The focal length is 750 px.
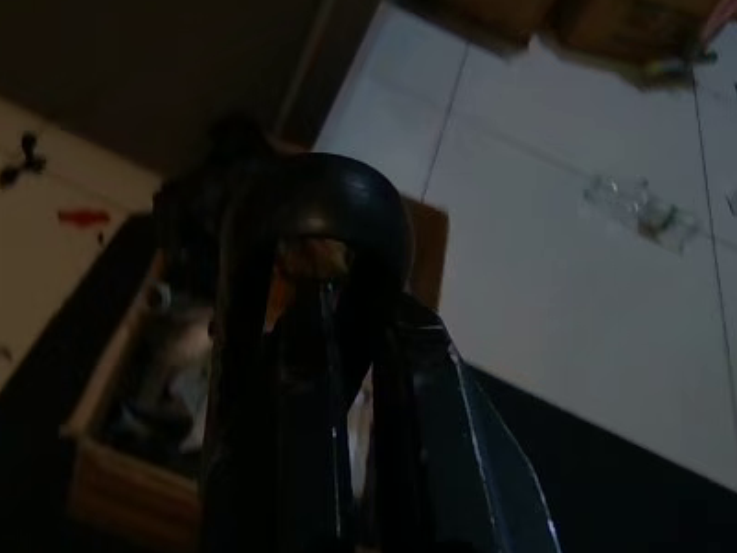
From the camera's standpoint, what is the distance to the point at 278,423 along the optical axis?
7.5 cm

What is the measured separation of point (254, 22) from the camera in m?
0.799

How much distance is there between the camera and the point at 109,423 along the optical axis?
0.702 m

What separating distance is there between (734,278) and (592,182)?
28.7 centimetres

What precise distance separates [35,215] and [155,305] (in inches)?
12.89

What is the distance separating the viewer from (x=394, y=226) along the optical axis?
101mm

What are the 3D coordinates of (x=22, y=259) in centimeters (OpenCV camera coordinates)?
(-41.4, -2.0, 86.6)

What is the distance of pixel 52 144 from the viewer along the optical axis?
0.975 m

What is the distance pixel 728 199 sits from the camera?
4.981ft

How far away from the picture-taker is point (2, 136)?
0.956m

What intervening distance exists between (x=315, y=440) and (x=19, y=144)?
101.5 cm

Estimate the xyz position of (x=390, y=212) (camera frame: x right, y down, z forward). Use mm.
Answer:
(3, -9, 102)

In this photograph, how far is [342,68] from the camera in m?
0.813

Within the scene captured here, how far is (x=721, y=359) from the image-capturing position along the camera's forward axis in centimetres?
122.0

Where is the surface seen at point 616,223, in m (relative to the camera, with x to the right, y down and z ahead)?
(0.426, -0.095, 1.336)

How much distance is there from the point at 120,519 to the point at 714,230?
3.867 ft

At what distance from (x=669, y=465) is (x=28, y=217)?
2.917ft

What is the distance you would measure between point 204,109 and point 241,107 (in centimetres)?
5.0
